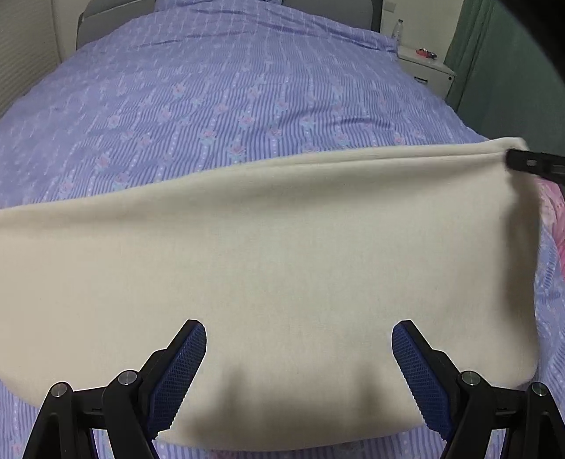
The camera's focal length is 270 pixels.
depth from camera for the surface at (220, 182)
Answer: Its depth is about 20.4 cm.
camera to the purple flowered cover at (231, 97) distance pls
Answer: Close to 42.6 cm.
Using depth, how far is the purple flowered cover at (231, 97) from the surface at (281, 80)?
Answer: Best guess: 12.3 cm.
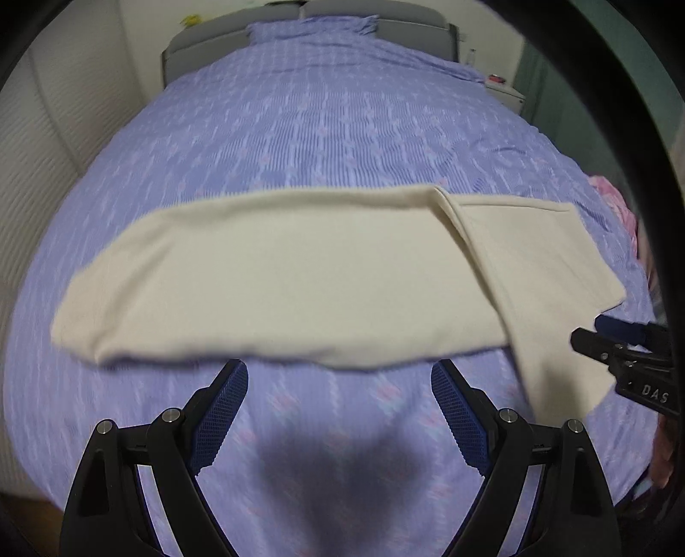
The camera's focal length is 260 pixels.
depth from camera for the surface at (218, 292)
Answer: Its depth is about 26.2 cm.
camera to the purple bedspread at (325, 120) distance pls
Answer: Close to 46.0 cm.
Using depth, how far is the surface at (254, 237) from the purple bedspread at (325, 120)?
Answer: Best guess: 33.9 cm.
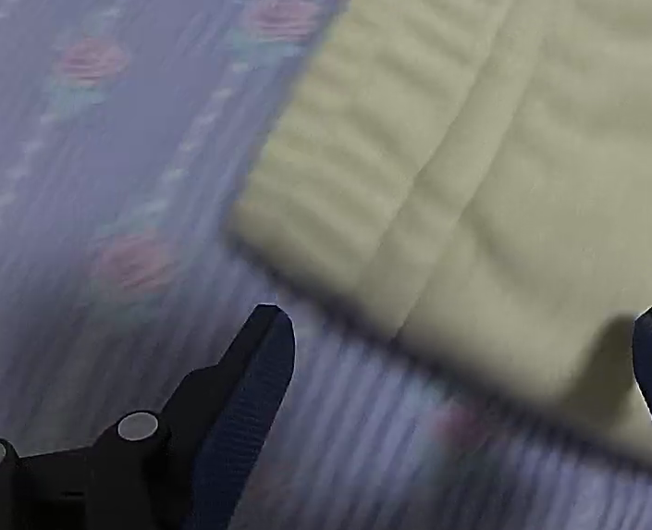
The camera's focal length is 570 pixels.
depth from camera for the surface at (410, 38)
Answer: Its depth is about 14.5 cm.
camera to the surface at (78, 120) distance pls
Answer: Close to 17.5 cm.
Using depth, how far is the surface at (244, 140) from the purple flowered bedspread at (54, 0)?
Answer: Best guess: 9.9 cm.
